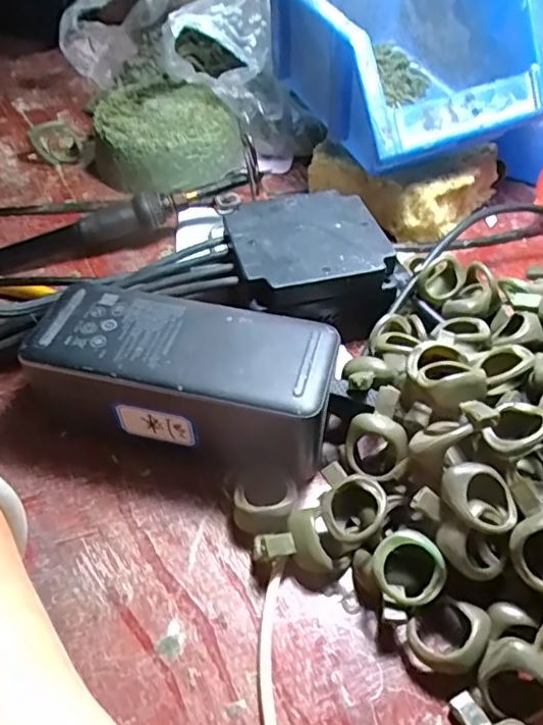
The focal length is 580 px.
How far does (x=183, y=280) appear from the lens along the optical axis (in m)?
0.295

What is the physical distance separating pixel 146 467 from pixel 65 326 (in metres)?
0.071

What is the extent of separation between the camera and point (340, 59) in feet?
1.084

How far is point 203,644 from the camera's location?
20.9cm

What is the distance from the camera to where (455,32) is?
1.317 ft

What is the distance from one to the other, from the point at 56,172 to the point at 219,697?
388 millimetres

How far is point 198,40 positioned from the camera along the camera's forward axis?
0.607m

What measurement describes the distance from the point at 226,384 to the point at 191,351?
0.024m

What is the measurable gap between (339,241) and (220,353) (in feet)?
0.331

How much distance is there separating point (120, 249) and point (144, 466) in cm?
17.0

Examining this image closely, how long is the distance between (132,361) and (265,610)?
10.9 cm

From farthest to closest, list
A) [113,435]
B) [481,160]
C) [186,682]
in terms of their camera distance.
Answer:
[481,160], [113,435], [186,682]

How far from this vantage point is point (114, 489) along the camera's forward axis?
254 millimetres

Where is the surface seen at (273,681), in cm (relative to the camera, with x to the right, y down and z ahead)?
(0.1, 11.0, 20.1)

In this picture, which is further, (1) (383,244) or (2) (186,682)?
(1) (383,244)

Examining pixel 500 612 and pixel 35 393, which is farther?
pixel 35 393

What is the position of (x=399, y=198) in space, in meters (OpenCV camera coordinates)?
(0.080, -0.102, 0.358)

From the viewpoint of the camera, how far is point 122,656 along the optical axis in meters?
0.207

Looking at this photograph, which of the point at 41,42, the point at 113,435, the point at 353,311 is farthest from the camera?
the point at 41,42

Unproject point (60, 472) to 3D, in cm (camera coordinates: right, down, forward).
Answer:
(-9.4, 4.9, 26.0)

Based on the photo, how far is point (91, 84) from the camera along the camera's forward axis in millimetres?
611

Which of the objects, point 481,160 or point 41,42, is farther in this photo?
point 41,42

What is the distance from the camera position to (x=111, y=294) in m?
0.265
